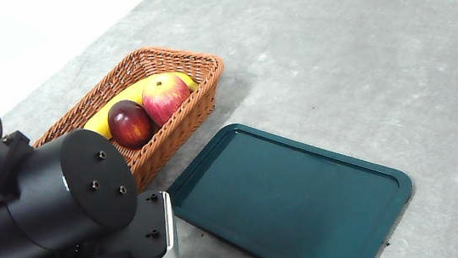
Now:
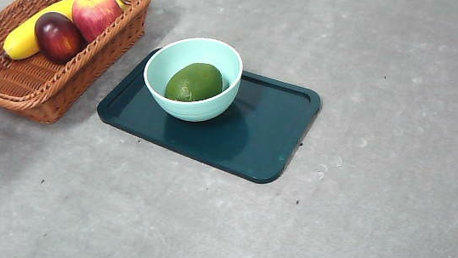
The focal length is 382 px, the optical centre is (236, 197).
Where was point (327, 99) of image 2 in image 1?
[421, 181]
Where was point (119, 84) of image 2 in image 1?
[186, 169]
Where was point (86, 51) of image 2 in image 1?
[152, 142]
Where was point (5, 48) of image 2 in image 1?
hidden
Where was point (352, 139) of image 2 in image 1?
[456, 238]
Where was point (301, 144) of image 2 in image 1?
[387, 244]
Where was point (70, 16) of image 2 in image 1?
[140, 102]
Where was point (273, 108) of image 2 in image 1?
[352, 195]
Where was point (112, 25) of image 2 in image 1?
[178, 111]
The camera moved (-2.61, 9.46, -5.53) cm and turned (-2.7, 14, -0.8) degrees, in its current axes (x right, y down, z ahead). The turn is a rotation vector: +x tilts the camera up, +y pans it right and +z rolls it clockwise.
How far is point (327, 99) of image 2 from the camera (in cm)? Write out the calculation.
Match in image 1: (421, 181)
Lens distortion: small
Corrected for the turn = (421, 181) rotated by (2.7, -14, 0.8) degrees = (317, 167)
Shift in y = 167 − 99 = 68 px
Pixels from centre = 167 − 197 = -30 px
Depth = (focal length × move down − pixels from centre × move ahead) / shift = (382 × 9.46 − (-30) × (-5.53)) / 68 = (3613.72 − 165.9) / 68 = 3447.82 / 68 = 50.7 cm
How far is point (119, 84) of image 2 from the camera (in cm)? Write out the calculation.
Match in image 1: (186, 169)
Lens distortion: small
Corrected for the turn = (186, 169) rotated by (2.7, -14, 0.8) degrees = (86, 147)
Shift in y = 147 − 84 = 63 px
Pixels from centre = 147 − 197 = -50 px
Depth = (focal length × move down − pixels from centre × move ahead) / shift = (382 × 9.46 − (-50) × (-5.53)) / 63 = (3613.72 − 276.5) / 63 = 3337.22 / 63 = 53.0 cm
